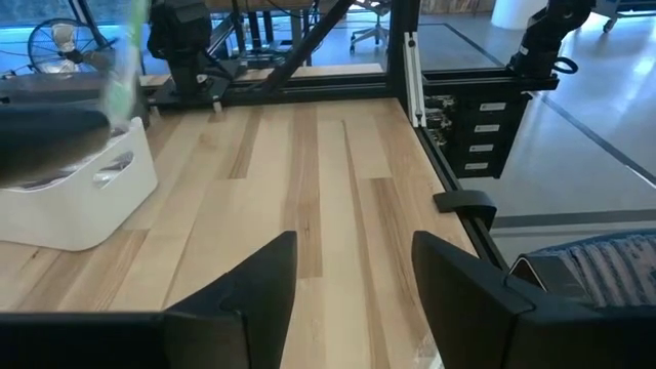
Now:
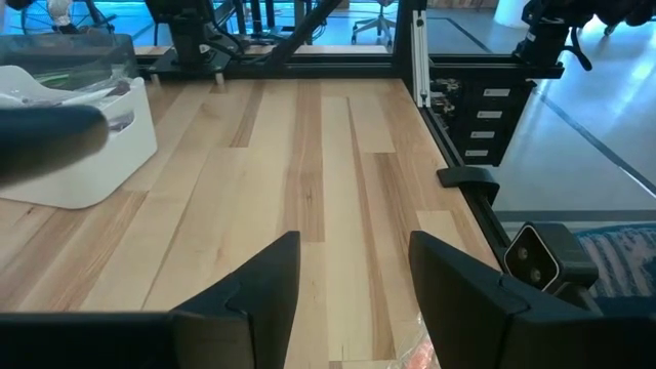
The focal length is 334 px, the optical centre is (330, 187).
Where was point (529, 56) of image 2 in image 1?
[523, 69]
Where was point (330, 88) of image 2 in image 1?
[326, 111]
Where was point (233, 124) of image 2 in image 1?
[231, 154]
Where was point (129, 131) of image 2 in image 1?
[129, 170]
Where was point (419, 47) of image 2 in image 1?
[412, 67]
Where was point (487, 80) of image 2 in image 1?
[482, 95]
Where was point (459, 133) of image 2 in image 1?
[458, 148]
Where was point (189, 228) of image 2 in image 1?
[189, 266]
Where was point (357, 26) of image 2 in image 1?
[355, 36]
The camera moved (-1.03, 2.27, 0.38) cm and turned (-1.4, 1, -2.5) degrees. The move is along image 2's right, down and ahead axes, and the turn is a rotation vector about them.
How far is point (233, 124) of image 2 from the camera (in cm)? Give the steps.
Match in image 1: (231, 154)
Lens distortion: small
With the camera's turn undone = (231, 154) rotated by (1.4, -1, 2.5) degrees = (226, 141)
Disparity in y = 141 - 124 = 17 px
Pixels from centre = 141 - 187 = -46 px
Depth = (focal length * move down - pixels from centre * move ahead) / disparity = (334 * 2.27 - (-46) * 0.38) / 17 = (758.18 - (-17.48)) / 17 = 775.66 / 17 = 45.6 cm
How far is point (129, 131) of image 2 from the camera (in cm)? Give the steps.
Match in image 1: (129, 170)
Lens distortion: small
With the camera's turn undone = (129, 170) rotated by (1.4, -1, 2.5) degrees = (122, 153)
Disparity in y = 153 - 131 = 22 px
Pixels from centre = 153 - 187 = -34 px
Depth = (focal length * move down - pixels from centre * move ahead) / disparity = (334 * 2.27 - (-34) * 0.38) / 22 = (758.18 - (-12.92)) / 22 = 771.1 / 22 = 35.1 cm
